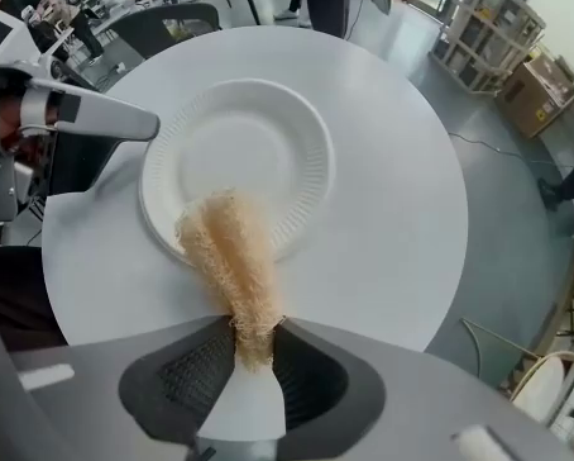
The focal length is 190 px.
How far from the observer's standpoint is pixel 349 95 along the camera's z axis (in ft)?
0.581

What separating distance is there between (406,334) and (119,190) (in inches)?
11.61

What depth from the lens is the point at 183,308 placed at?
13.2 centimetres

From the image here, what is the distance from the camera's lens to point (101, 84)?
115.9 centimetres

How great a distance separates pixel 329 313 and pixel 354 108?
0.193m

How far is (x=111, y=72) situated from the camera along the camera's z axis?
118.7cm

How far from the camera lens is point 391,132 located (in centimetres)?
16.7

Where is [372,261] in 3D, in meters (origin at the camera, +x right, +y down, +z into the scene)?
(0.067, 0.024, 0.146)

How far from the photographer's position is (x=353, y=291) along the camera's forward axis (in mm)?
142

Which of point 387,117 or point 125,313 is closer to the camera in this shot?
point 125,313

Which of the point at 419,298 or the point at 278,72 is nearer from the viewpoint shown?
the point at 419,298

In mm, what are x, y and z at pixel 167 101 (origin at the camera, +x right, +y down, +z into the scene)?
(-143, -160, 178)

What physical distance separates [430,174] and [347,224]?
0.101 metres

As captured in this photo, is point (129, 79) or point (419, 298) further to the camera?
point (129, 79)

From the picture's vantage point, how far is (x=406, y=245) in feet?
0.487

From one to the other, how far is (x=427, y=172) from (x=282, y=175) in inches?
5.41

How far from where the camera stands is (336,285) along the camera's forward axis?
14.3 centimetres
